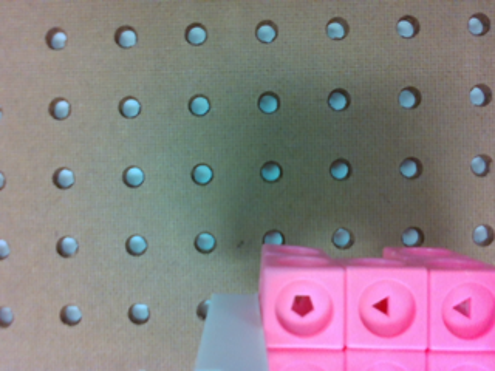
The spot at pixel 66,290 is 0 centimetres above the table.
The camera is 17 centimetres above the table.
